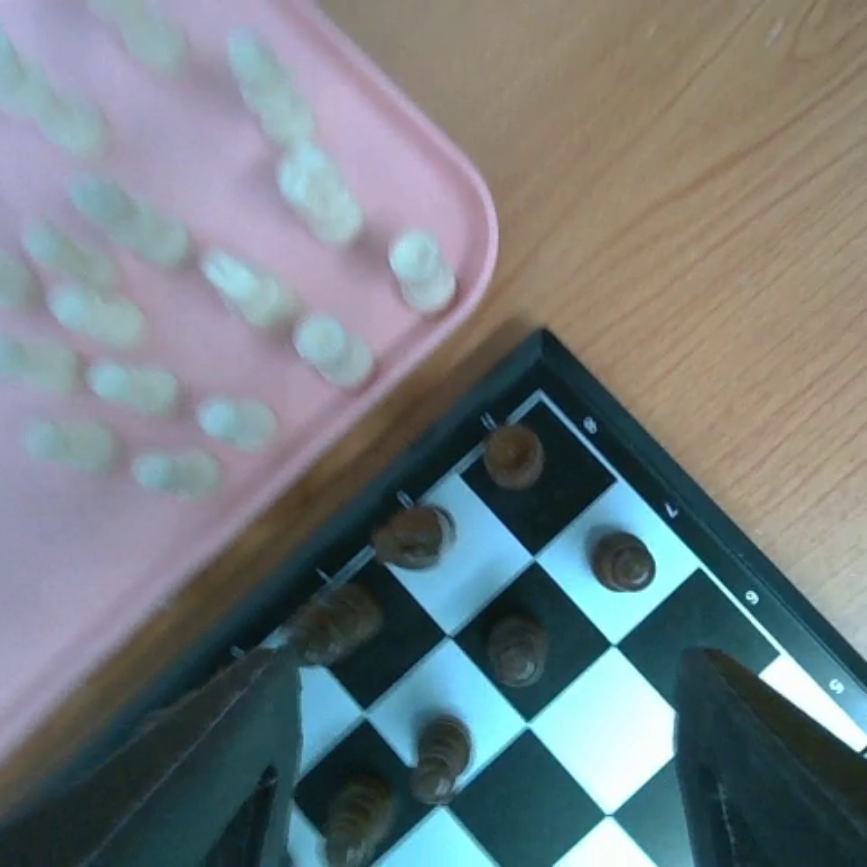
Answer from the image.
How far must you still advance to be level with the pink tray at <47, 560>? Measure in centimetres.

Still 10.8 centimetres.

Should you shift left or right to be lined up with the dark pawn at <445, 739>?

Confirmed: left.

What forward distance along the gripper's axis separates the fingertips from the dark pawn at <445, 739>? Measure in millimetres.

Approximately 61 millimetres.

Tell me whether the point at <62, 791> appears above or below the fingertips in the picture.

In the picture, the point at <62, 791> is below the fingertips.

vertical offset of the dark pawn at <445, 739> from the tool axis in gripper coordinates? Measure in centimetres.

Shift 7.7 centimetres down.

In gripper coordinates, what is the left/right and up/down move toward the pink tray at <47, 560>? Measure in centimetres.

You'd move 13.7 centimetres left and 5.5 centimetres down.

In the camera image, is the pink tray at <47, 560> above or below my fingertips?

The pink tray at <47, 560> appears above the fingertips in the camera image.

